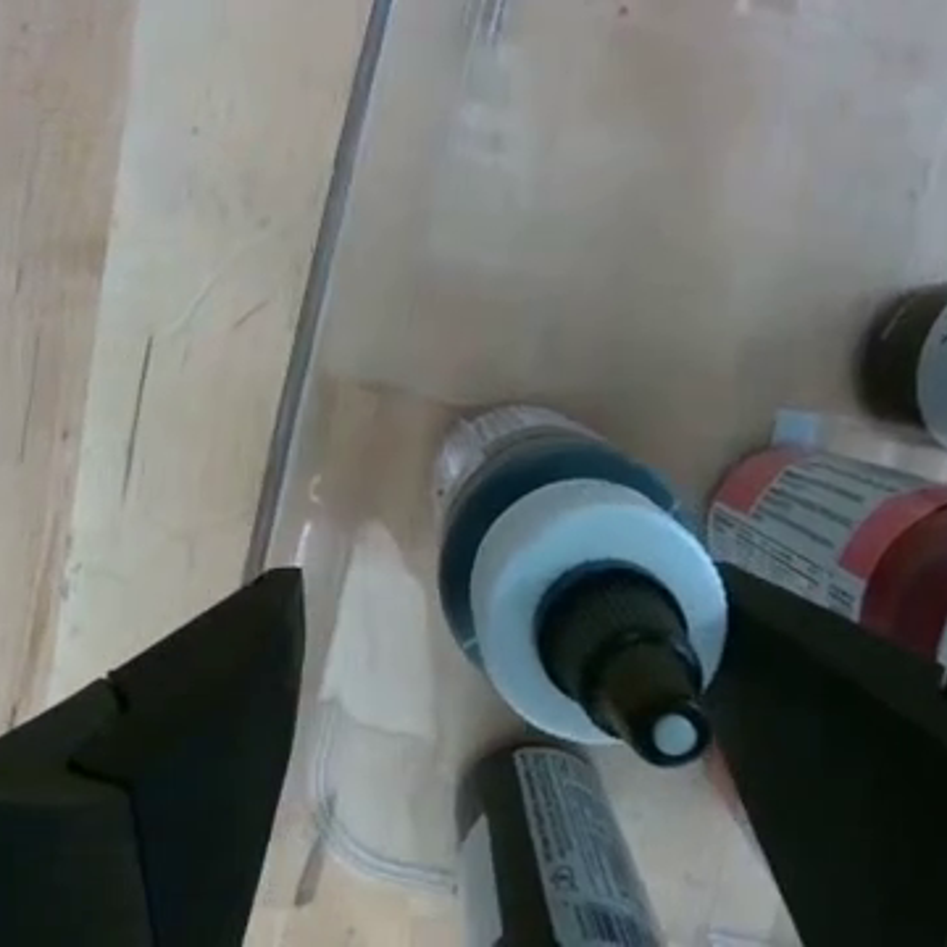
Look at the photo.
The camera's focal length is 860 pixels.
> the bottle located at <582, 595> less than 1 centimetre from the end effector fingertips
no
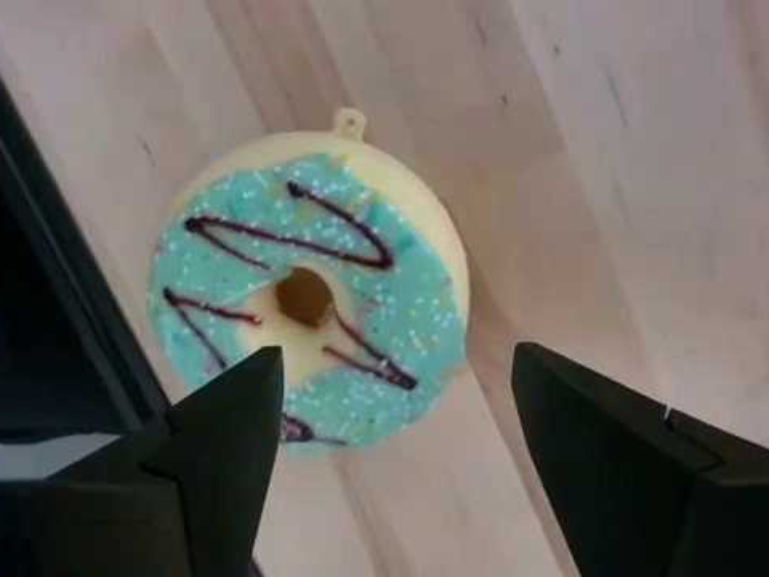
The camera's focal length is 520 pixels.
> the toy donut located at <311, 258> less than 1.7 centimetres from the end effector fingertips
no
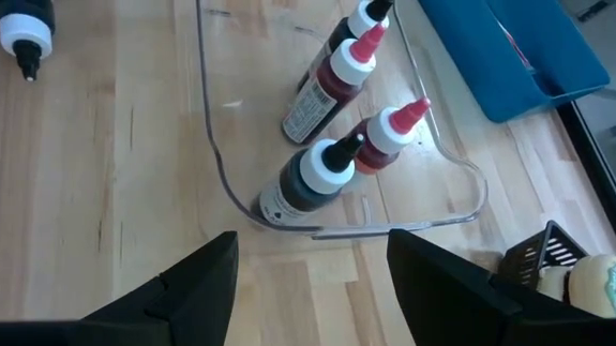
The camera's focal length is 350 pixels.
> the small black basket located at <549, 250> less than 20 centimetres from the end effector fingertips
no
